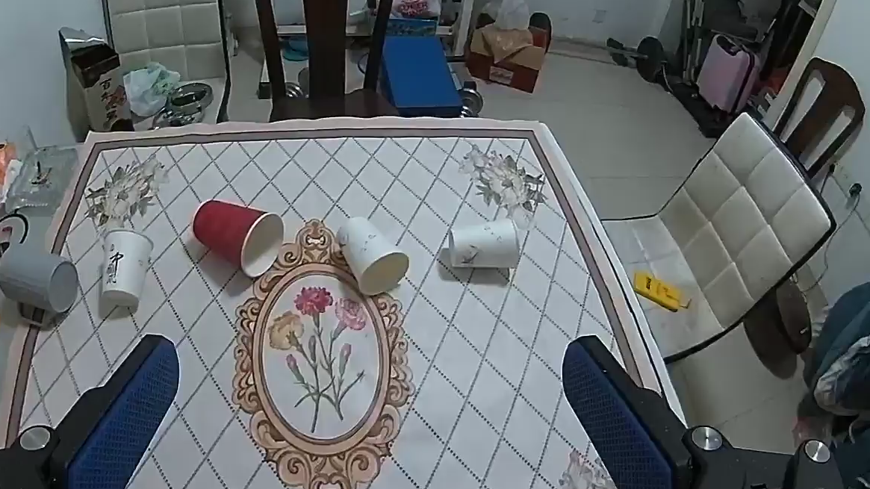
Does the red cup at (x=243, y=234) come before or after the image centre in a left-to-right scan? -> before
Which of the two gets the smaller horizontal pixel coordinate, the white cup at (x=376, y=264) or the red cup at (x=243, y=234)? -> the red cup
